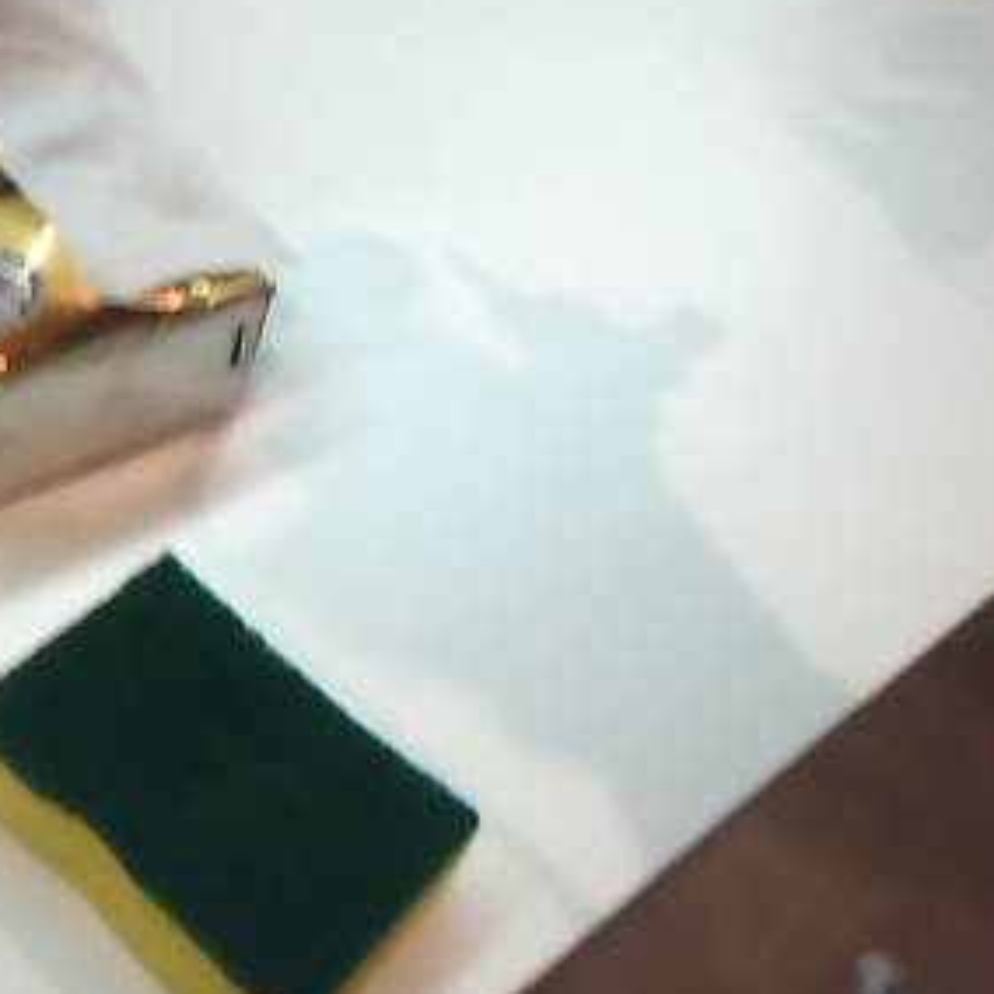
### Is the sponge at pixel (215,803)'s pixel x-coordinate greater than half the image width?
no

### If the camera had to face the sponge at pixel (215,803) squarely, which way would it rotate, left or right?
left

